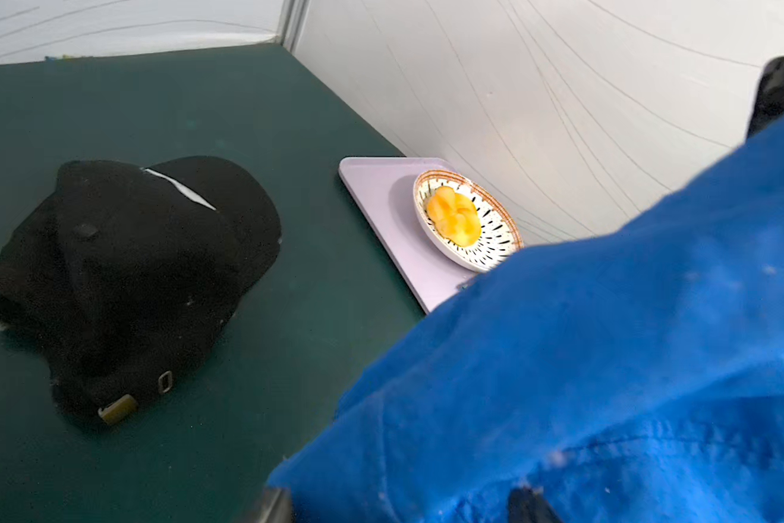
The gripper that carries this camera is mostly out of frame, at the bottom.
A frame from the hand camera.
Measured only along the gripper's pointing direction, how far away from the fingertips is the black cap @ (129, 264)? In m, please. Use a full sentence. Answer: Moving straight along its axis, the tool tip reaches the level of the black cap @ (129, 264) after 0.20 m.
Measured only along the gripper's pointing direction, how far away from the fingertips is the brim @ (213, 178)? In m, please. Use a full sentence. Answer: Moving straight along its axis, the tool tip reaches the level of the brim @ (213, 178) after 0.37 m.
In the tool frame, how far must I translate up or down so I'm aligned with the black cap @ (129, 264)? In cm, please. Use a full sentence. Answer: The gripper's vertical error to the black cap @ (129, 264), expressed in its own frame, is 3 cm down.
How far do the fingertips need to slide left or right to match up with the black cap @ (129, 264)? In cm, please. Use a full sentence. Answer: The left-right offset of the black cap @ (129, 264) with respect to the end effector is 20 cm left.
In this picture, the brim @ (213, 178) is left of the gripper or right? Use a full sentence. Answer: From the hand's current position, the brim @ (213, 178) is to the left.
